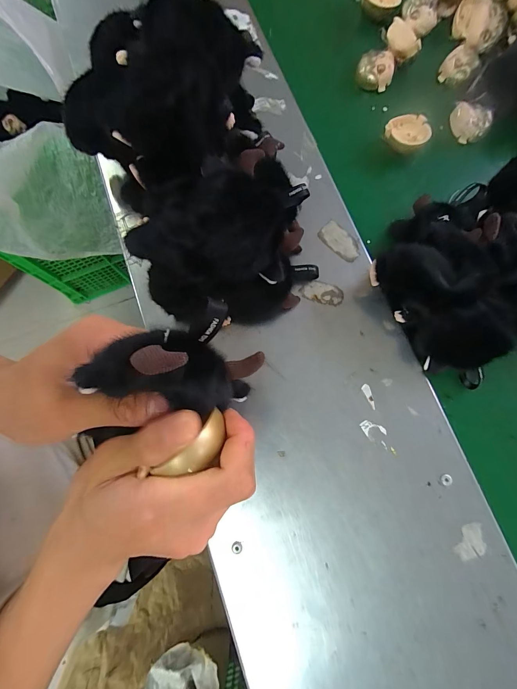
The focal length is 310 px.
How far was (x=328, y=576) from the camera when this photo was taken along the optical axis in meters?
0.254

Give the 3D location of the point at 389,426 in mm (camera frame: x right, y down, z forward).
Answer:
(120, 76, 281)

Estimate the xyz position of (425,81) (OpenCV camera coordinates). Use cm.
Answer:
(22.0, -34.6, 40.3)

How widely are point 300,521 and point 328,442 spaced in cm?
7.1

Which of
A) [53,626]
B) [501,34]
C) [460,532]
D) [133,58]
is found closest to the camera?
[53,626]

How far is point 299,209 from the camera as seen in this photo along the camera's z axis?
33.0cm

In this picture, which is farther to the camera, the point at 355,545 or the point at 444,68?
the point at 444,68

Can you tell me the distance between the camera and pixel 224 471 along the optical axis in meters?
0.148

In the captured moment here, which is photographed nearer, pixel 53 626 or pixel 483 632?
pixel 53 626

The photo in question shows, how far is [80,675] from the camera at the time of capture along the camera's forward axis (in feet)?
1.692

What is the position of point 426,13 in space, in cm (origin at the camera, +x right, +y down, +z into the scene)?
(21.3, -42.1, 38.9)

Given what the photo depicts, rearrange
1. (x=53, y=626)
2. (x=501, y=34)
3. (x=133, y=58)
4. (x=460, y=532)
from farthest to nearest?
(x=501, y=34), (x=460, y=532), (x=133, y=58), (x=53, y=626)

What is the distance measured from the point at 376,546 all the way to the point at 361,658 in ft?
0.261

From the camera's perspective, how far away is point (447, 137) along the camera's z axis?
14.84 inches

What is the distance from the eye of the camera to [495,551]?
0.840 feet

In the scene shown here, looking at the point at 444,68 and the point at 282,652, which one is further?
the point at 444,68

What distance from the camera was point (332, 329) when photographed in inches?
11.74

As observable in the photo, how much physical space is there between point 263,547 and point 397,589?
11.3 centimetres

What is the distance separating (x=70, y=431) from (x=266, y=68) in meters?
0.447

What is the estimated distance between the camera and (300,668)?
0.240 m

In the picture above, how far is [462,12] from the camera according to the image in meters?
0.399

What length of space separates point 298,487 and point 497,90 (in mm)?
499

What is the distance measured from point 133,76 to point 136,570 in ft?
1.656
